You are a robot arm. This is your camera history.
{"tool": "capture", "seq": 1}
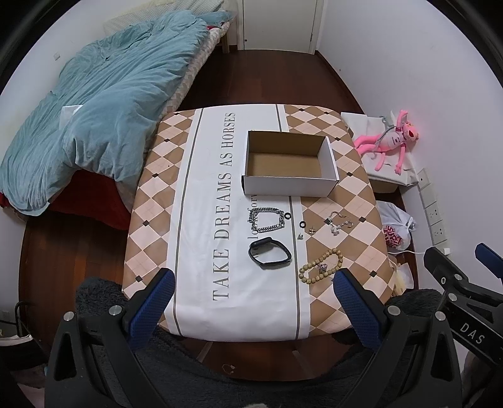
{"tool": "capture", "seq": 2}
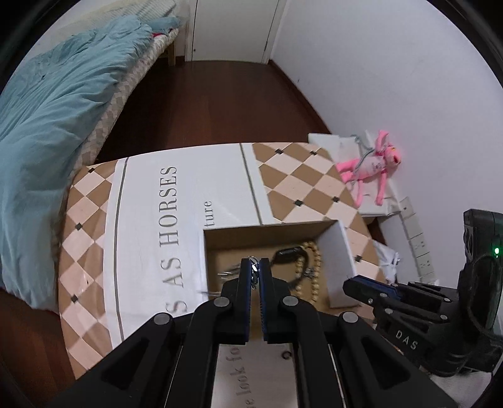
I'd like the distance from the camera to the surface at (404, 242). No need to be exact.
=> About 65 centimeters.
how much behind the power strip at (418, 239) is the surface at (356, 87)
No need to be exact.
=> About 19 centimeters.
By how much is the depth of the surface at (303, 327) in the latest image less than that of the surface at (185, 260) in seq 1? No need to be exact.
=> 28 centimeters.
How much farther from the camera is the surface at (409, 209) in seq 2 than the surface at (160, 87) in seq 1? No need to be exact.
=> 17 centimeters.
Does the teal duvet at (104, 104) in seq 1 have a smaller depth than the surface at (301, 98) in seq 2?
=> Yep.
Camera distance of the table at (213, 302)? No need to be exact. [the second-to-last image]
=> About 31 centimeters.
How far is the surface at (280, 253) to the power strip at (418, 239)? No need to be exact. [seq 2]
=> About 74 centimeters.
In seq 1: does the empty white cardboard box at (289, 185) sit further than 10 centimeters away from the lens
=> Yep.
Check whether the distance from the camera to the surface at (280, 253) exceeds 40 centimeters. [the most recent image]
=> Nope.
